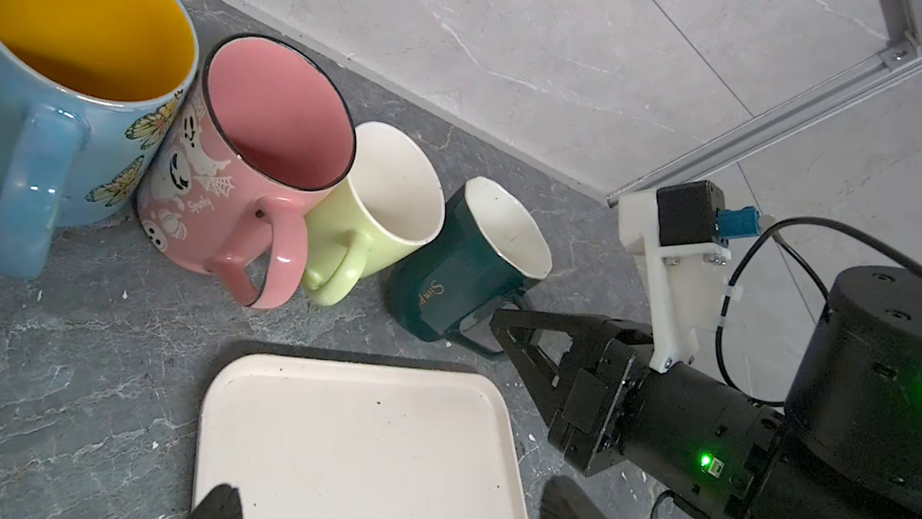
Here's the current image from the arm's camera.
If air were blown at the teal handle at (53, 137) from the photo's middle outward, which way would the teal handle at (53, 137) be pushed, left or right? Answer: Left.
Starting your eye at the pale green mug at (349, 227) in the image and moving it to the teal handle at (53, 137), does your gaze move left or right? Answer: Left.
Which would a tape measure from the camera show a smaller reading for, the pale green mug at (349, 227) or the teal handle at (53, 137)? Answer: The teal handle.
